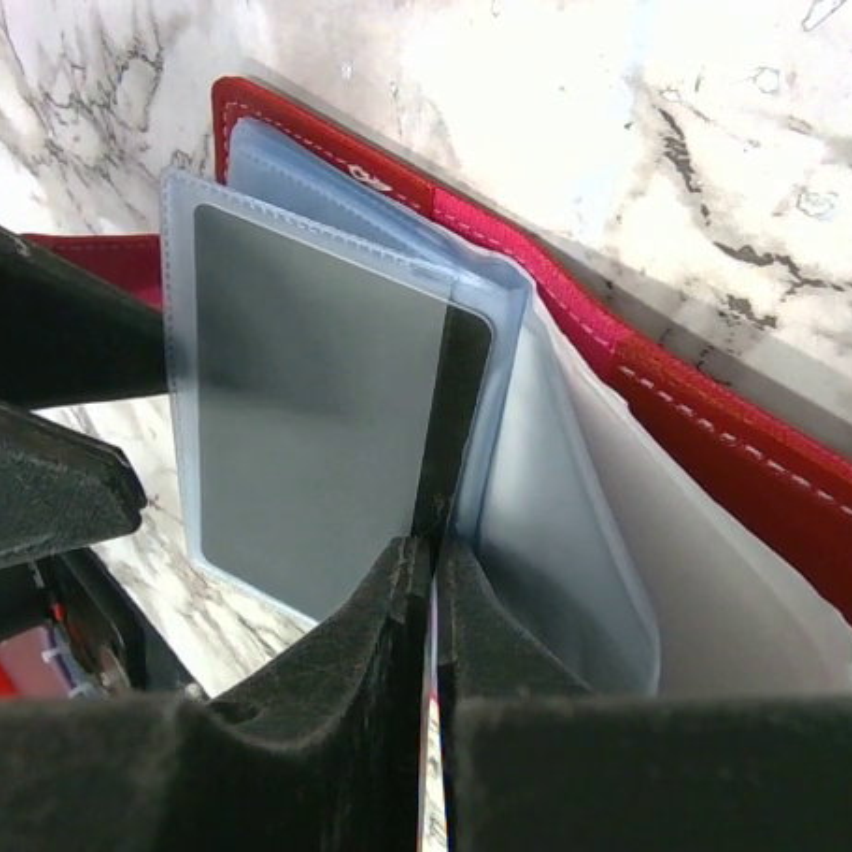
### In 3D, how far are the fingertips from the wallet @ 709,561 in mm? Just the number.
62

